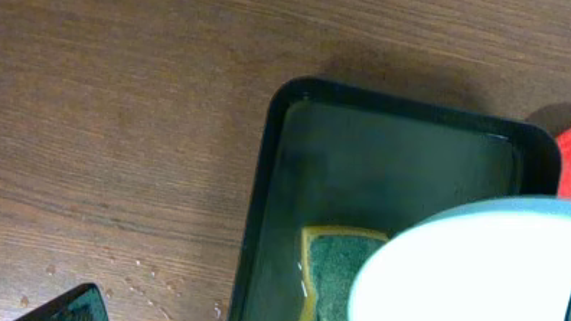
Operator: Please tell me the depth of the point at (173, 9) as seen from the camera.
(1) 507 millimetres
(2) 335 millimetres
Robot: 2
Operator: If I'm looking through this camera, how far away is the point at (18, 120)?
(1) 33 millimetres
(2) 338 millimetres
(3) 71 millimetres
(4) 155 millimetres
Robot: 2
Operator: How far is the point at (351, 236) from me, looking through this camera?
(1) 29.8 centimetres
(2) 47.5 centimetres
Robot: 1
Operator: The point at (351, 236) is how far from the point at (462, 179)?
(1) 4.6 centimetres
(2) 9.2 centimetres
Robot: 2
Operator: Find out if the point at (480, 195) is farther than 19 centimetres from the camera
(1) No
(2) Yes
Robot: 2
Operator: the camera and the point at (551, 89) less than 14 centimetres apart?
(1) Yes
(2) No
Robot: 2
